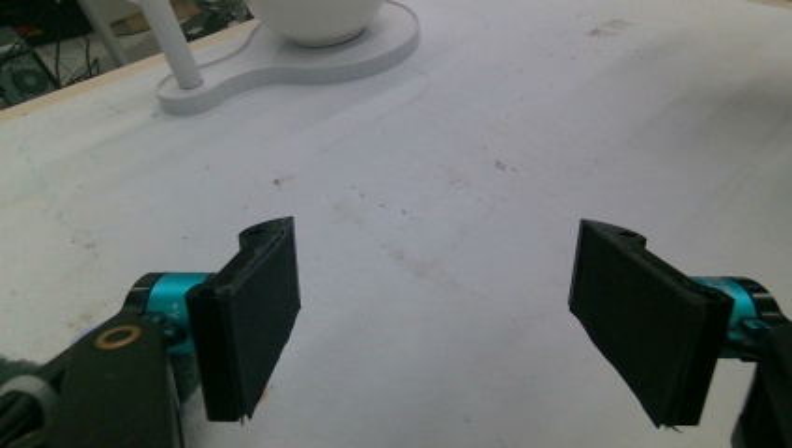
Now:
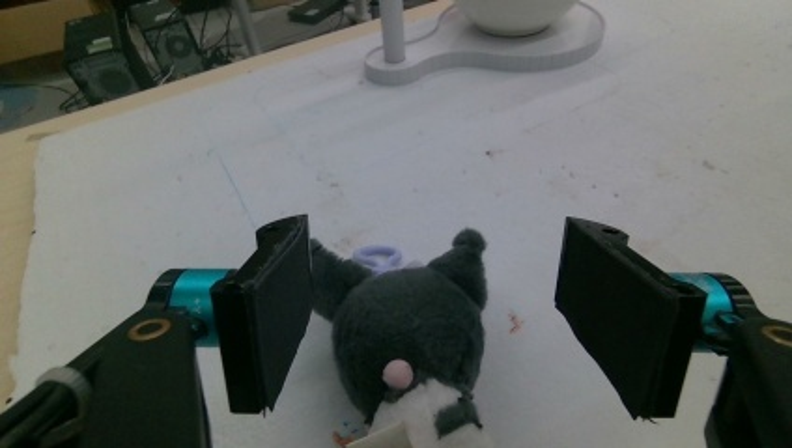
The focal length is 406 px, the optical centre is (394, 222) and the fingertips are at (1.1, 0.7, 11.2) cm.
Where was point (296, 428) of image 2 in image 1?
out of view
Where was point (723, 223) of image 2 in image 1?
[505, 228]
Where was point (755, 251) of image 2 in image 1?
[531, 255]
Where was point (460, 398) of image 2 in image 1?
out of view
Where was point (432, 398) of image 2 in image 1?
out of view
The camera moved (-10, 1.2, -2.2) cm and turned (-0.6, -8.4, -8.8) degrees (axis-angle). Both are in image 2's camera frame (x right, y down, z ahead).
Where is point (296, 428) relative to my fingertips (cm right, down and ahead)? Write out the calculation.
Same point in image 1: out of view, so can't triangulate
Estimated depth ~ 17.2 cm
Right of the camera = (x - centre x) * depth / focal length = (296 - 394) * 17.2 / 406 = -4.2 cm
Down from the camera = (y - centre y) * depth / focal length = (428 - 222) * 17.2 / 406 = 8.7 cm
From the fingertips = (right, down, depth) - fingertips = (-4.2, 8.7, 17.2) - (1.1, 0.7, 11.2) = (-5.3, 8.0, 6.0) cm
Would the fingertips close on that exact spot? no
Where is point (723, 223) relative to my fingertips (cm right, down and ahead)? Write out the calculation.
Same point in image 1: (505, 228)
Lens distortion: small
With the camera's turn undone = (505, 228) rotated by (0.6, 8.4, 8.8) degrees = (570, 246)
Shift in x = 570 - 723 = -153 px
Pixels from centre = 570 - 394 = 176 px
Depth = (focal length * move right - pixels from centre * move ahead) / shift = (406 * (-10) - 176 * (-2.2)) / (-153) = (-4060 - (-387.2)) / (-153) = -3672.8 / (-153) = 24.0 cm
Right of the camera ~ 19.7 cm
Down from the camera ~ 0.0 cm
From the fingertips = (right, down, depth) - fingertips = (19.7, 0.0, 24.0) - (1.1, 0.7, 11.2) = (18.6, -0.7, 12.8) cm
Would the fingertips close on that exact spot? no
